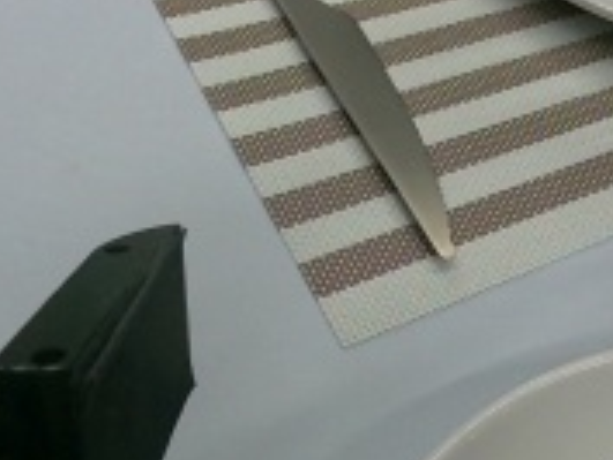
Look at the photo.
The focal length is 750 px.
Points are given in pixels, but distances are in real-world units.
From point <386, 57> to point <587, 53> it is 7 cm.
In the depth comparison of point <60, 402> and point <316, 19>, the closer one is point <60, 402>.
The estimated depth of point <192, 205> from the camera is 20 cm.
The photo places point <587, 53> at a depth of 25 cm.
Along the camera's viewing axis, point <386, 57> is 24 cm out.
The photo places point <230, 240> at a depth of 20 cm.
